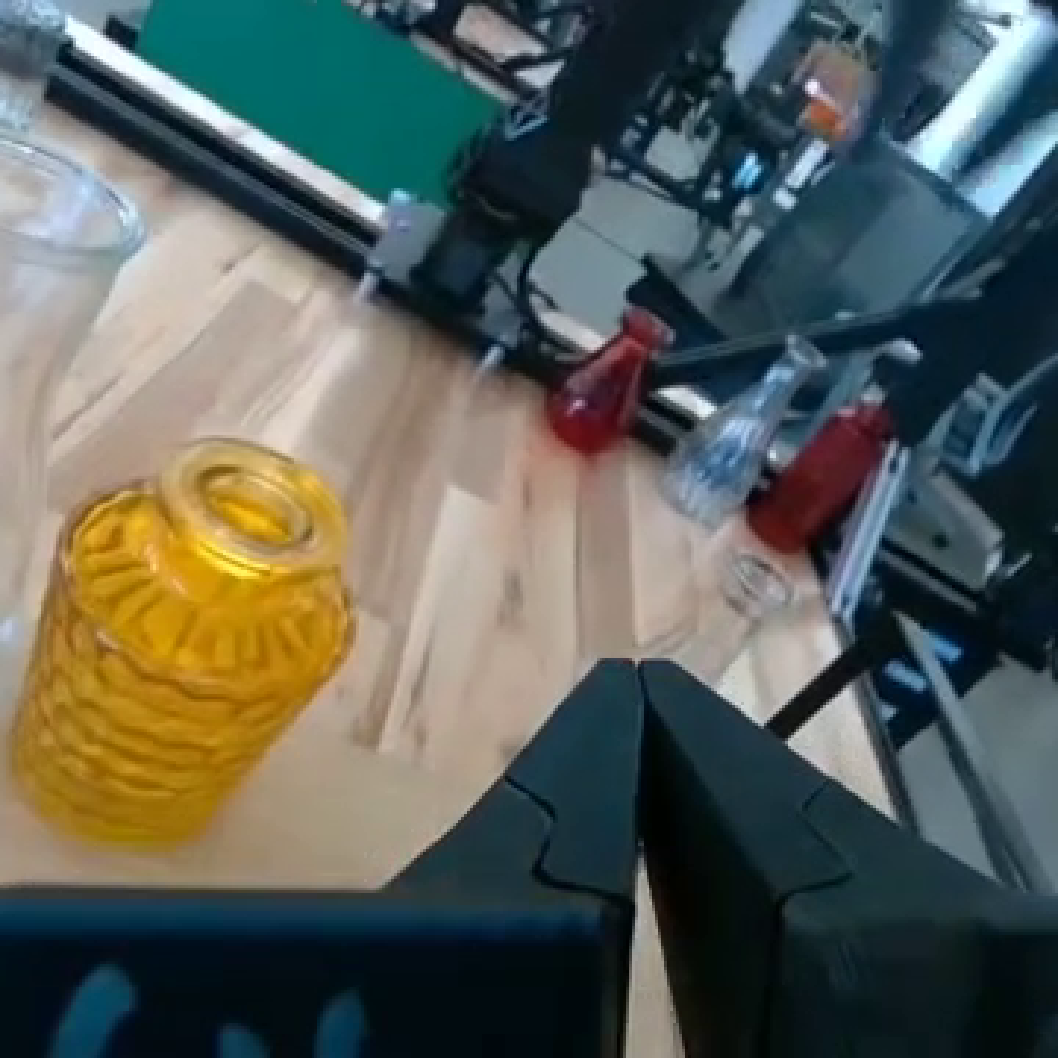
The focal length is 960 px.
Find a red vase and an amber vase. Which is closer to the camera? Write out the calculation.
Red vase: pixel (595, 401), depth ≈ 68.5 cm
Amber vase: pixel (195, 603), depth ≈ 21.2 cm
Depths: 21.2 < 68.5
Answer: amber vase
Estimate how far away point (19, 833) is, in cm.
23.6
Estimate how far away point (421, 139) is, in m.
1.586
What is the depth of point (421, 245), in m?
0.755
